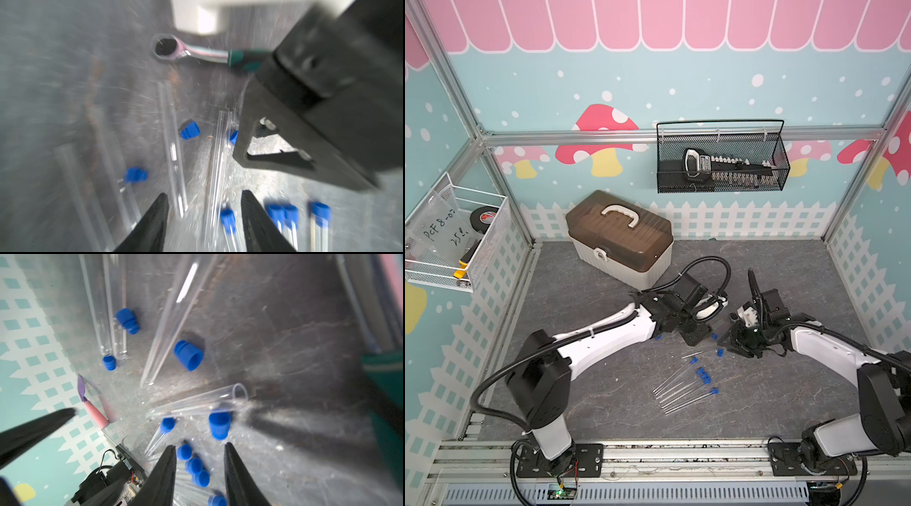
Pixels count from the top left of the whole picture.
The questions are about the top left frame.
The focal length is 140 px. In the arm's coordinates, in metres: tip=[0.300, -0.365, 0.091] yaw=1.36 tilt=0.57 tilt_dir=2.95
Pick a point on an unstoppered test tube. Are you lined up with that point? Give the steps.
Unstoppered test tube: pixel (215, 165)
Going straight down, the gripper lands at: (204, 174)
Gap right in the image: about 0.014 m
Gap up in the image: about 0.009 m
Image right, in the arm's axes = (cos(yaw), sin(yaw)) = (cos(1.36), sin(1.36)) = (0.209, 0.978)
Image up, in the arm's axes = (-sin(yaw), cos(yaw)) = (-0.978, 0.209)
Move = gap right * image right + gap up * image up = 0.014 * (0.209, 0.978) + 0.009 * (-0.978, 0.209) = (-0.006, 0.016) m
New position = tip + move = (0.300, -0.365) + (-0.006, 0.016) = (0.294, -0.349) m
Length of the move = sqrt((-0.006)^2 + 0.016^2) = 0.017 m
Lined up (within 0.02 m)? 0.017 < 0.02, so yes
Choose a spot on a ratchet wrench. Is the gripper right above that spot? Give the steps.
Ratchet wrench: pixel (196, 52)
Going straight down, the gripper lands at: (204, 174)
Gap right in the image: about -0.008 m
Gap up in the image: about 0.134 m
Image right, in the arm's axes = (cos(yaw), sin(yaw)) = (cos(1.36), sin(1.36)) = (0.209, 0.978)
Image up, in the arm's axes = (-sin(yaw), cos(yaw)) = (-0.978, 0.209)
Move = gap right * image right + gap up * image up = -0.008 * (0.209, 0.978) + 0.134 * (-0.978, 0.209) = (-0.133, 0.020) m
New position = tip + move = (0.300, -0.365) + (-0.133, 0.020) = (0.167, -0.345) m
Length of the move = sqrt((-0.133)^2 + 0.020^2) = 0.134 m
Lined up (within 0.02 m)? 0.134 >= 0.02, so no
